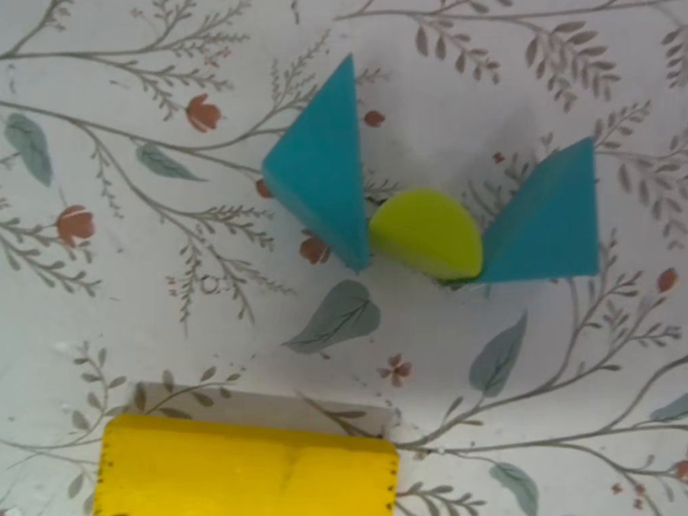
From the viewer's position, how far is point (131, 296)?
149 millimetres

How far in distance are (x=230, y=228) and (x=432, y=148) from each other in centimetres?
7.7

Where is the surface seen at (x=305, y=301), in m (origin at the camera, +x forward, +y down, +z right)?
(0.155, 0.015, -0.013)

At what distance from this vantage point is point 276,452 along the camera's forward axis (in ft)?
0.445

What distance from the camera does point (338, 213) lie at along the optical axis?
130mm

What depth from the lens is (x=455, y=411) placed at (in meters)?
0.159

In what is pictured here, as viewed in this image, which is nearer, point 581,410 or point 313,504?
point 313,504

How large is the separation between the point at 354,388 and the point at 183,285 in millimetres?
66

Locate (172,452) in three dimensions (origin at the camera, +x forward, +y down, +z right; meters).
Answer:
(0.132, 0.055, -0.051)

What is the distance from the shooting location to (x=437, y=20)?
17.1cm

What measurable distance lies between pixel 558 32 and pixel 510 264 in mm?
97

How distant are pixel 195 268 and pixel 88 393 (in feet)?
0.166

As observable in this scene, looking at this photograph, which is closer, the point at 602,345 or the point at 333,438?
the point at 333,438

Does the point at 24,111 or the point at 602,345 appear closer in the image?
the point at 24,111

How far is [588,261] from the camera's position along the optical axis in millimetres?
140

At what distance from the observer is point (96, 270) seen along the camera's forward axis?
0.148 metres

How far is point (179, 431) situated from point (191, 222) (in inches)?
2.47

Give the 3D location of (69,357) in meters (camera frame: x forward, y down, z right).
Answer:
(0.144, 0.030, -0.088)

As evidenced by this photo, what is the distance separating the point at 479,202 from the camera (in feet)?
0.549

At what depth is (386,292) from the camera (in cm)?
15.9
